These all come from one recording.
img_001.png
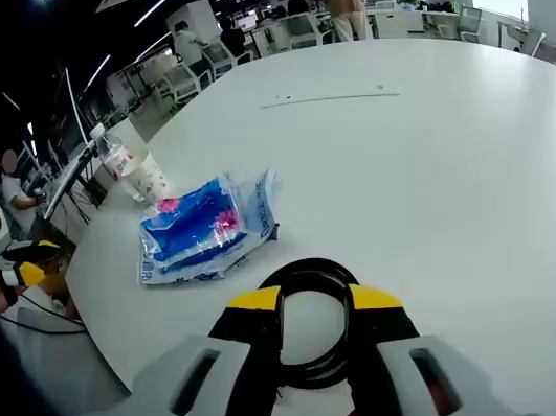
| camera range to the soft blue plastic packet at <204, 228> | 23.8 centimetres. |
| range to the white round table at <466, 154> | 19.0 centimetres. |
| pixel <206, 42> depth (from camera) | 227.0 centimetres. |
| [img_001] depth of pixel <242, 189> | 27.1 centimetres. |
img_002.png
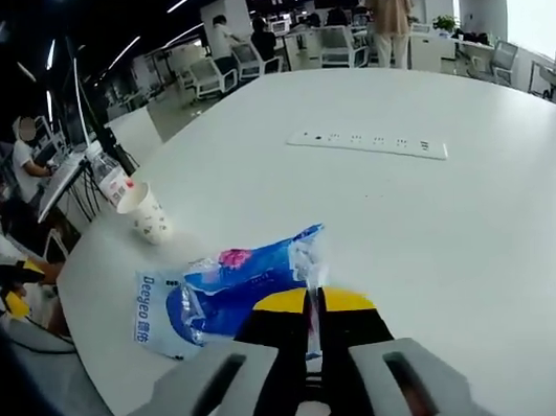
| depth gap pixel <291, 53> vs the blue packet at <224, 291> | 303.9 centimetres. |
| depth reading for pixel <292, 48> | 323.9 centimetres. |
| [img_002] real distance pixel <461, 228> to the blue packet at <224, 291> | 25.4 centimetres. |
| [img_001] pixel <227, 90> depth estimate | 66.2 centimetres. |
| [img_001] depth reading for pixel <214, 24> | 340.8 centimetres. |
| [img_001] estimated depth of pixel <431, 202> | 17.9 centimetres. |
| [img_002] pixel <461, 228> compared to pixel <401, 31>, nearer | Pixel <461, 228>. |
